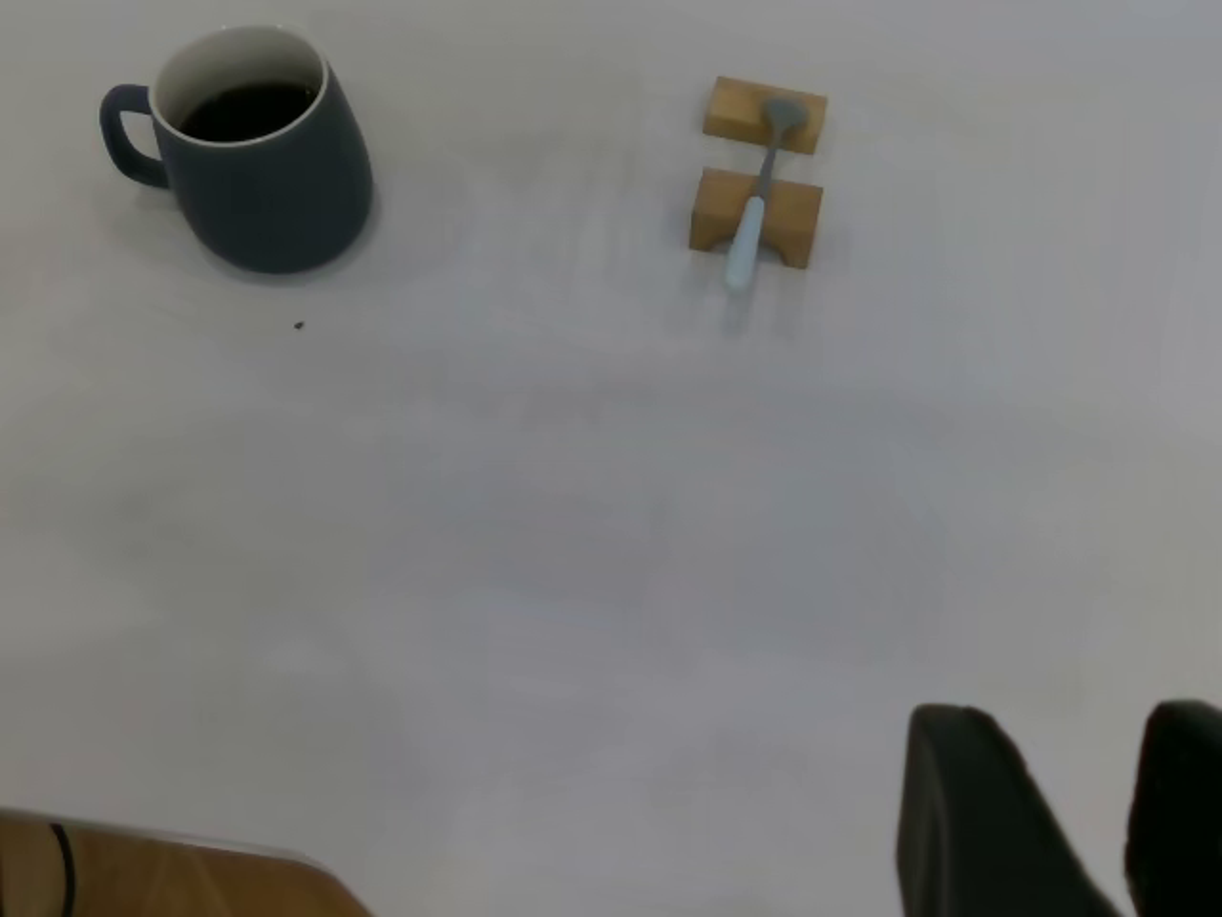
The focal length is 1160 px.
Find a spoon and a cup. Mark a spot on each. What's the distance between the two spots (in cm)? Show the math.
Spoon: pixel (751, 222), depth ≈ 54.9 cm
Cup: pixel (268, 172), depth ≈ 52.1 cm
Difference across the image ≈ 22.0 cm
Depth difference = 54.9 − 52.1 = 2.8 cm
Distance = √(difference across the image² + depth difference²) = √(22.0² + 2.8²) = 22.2 cm
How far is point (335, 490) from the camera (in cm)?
51.4
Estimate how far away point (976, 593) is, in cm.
49.4
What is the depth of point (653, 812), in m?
0.45
